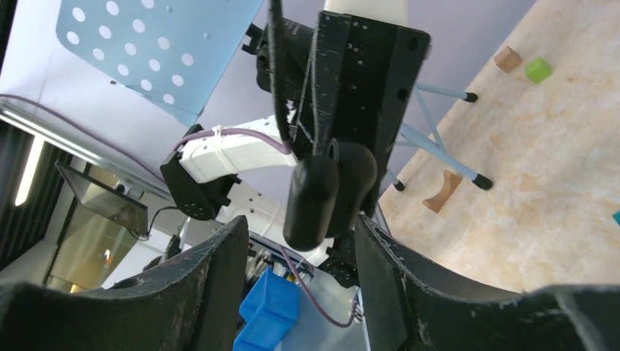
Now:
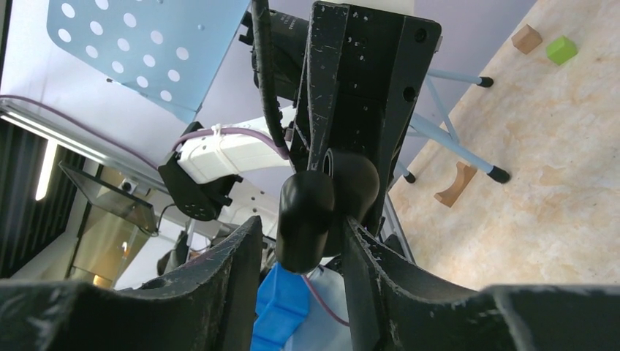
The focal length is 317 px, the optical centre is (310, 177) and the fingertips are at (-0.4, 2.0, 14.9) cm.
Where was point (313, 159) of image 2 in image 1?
[318, 149]
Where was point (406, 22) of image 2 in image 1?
[400, 31]
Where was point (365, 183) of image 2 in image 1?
[365, 169]
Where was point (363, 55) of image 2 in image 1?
[362, 60]
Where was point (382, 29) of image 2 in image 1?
[379, 37]
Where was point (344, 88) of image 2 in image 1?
[344, 89]
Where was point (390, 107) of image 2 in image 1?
[385, 106]
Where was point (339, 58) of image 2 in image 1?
[341, 62]
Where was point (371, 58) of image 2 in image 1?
[369, 62]
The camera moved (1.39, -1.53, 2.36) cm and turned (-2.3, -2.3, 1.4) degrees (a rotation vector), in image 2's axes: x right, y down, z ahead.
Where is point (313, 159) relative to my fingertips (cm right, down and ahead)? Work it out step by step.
Match in image 1: (318, 149)
Lens distortion: small
With the camera's turn undone = (318, 149) rotated by (2.3, 2.3, -1.4) degrees = (330, 136)
Disparity in y = 136 - 159 = -23 px
Pixels from centre = 136 - 177 = -41 px
Depth = (focal length * move down - pixels from centre * move ahead) / disparity = (317 * (-1.53) - (-41) * 2.36) / (-23) = (-485.01 - (-96.76)) / (-23) = -388.25 / (-23) = 16.9 cm
Right of the camera = (x - centre x) * depth / focal length = (313 - 310) * 16.9 / 317 = 0.2 cm
Down from the camera = (y - centre y) * depth / focal length = (159 - 177) * 16.9 / 317 = -1.0 cm
From the fingertips = (right, down, depth) - fingertips = (0.2, -1.0, 16.9) - (-0.4, 2.0, 14.9) = (0.6, -3.0, 2.0) cm
Is that point where the fingertips would close? no
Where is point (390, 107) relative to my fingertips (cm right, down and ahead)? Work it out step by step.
Match in image 1: (385, 106)
Lens distortion: small, but the parallax is too slight for a reliable depth
Depth by eye ~ 17.4 cm
Right of the camera = (x - centre x) * depth / focal length = (390 - 310) * 17.4 / 317 = 4.4 cm
Down from the camera = (y - centre y) * depth / focal length = (107 - 177) * 17.4 / 317 = -3.8 cm
From the fingertips = (right, down, depth) - fingertips = (4.4, -3.8, 17.4) - (-0.4, 2.0, 14.9) = (4.8, -5.8, 2.5) cm
Is that point where the fingertips would close? no
